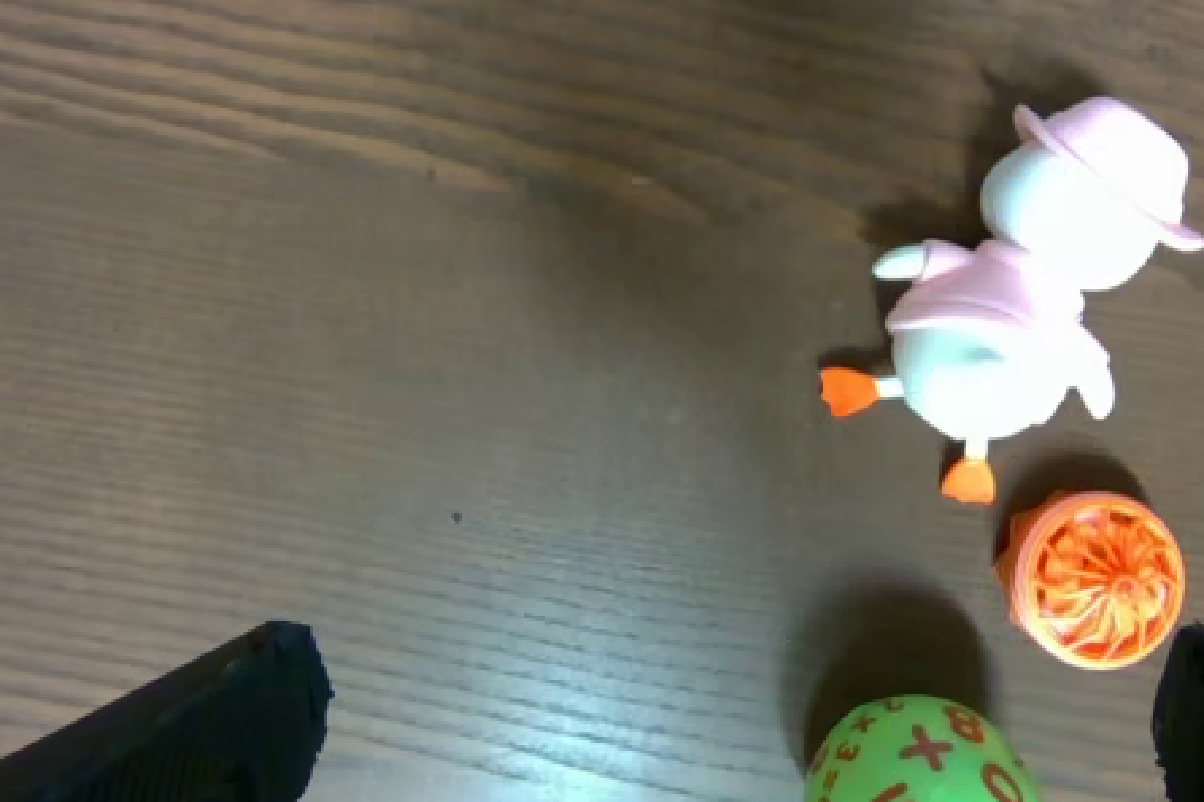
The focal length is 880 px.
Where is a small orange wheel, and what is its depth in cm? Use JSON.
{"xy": [1091, 565], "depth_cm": 25.8}
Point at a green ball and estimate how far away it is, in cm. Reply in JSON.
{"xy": [919, 779], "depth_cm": 22.0}
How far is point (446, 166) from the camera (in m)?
0.278
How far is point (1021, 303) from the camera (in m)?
0.239
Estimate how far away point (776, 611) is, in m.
0.276
